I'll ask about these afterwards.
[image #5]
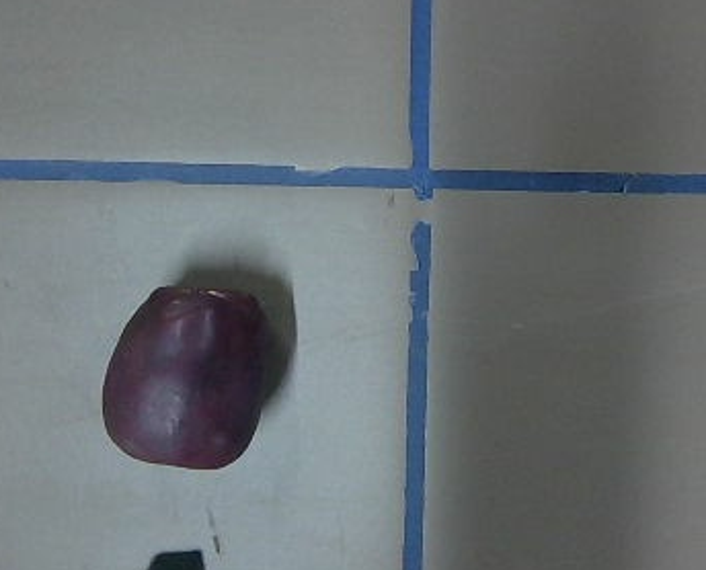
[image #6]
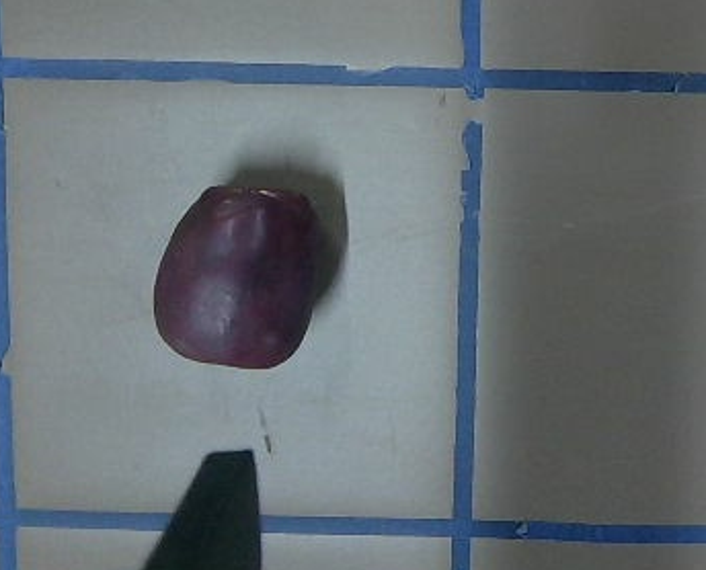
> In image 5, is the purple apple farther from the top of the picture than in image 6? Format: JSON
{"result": "yes"}
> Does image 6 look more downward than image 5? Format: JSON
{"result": "yes"}
